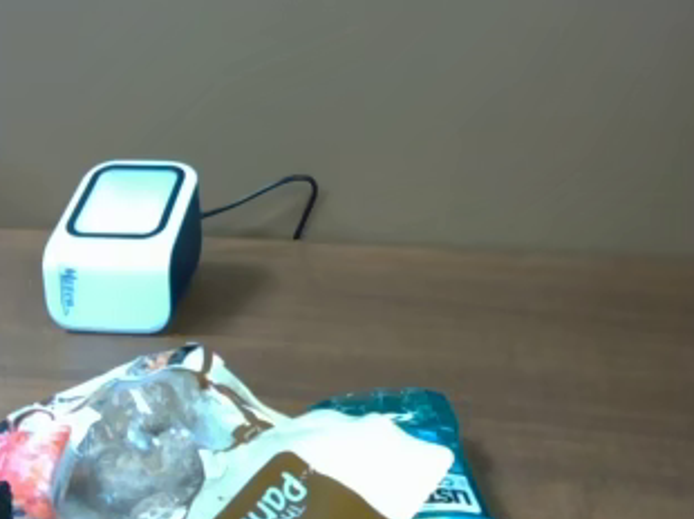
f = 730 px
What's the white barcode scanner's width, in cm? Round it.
11 cm
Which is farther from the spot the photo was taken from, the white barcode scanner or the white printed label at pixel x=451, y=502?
the white barcode scanner
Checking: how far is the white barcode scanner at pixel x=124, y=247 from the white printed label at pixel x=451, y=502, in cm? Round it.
29 cm
